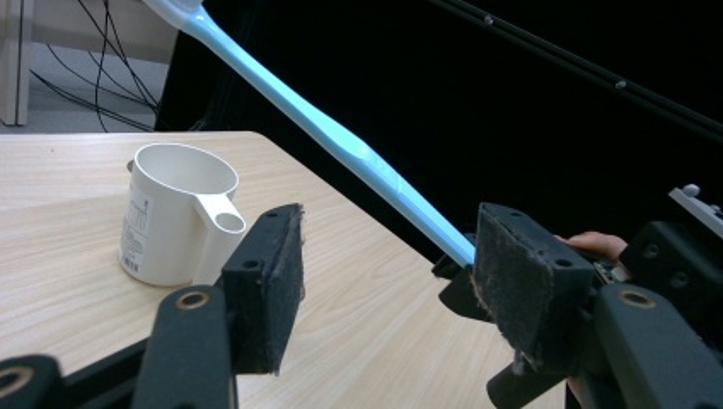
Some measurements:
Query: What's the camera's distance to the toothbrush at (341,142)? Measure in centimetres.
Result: 12.2cm.
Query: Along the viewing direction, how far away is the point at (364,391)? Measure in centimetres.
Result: 30.7cm.
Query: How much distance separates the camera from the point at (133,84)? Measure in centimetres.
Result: 185.6cm.
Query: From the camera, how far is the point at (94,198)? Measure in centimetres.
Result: 34.8cm.
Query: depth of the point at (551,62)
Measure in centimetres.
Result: 91.4cm.
